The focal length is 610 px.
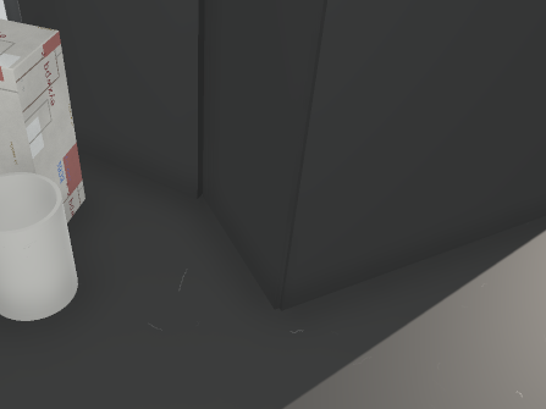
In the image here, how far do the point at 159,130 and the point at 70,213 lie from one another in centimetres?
10.8

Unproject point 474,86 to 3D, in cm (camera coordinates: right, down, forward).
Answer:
(14.2, -8.3, 42.9)

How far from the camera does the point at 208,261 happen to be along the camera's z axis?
0.53m

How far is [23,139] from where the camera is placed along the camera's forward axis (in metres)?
0.46

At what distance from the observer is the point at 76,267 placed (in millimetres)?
513

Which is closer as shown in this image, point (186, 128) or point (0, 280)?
point (0, 280)

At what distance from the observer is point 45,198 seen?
46.7 cm

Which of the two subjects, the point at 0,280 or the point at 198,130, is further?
the point at 198,130

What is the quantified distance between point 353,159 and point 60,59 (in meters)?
0.24

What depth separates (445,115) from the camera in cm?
43.5

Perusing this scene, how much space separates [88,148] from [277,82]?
0.963 ft

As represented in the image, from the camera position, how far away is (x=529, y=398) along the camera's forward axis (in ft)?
1.49

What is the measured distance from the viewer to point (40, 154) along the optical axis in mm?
479

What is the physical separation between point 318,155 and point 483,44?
0.437 ft

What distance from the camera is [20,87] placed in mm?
432

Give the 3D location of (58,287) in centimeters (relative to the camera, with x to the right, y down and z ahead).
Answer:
(-16.1, 6.2, 46.5)
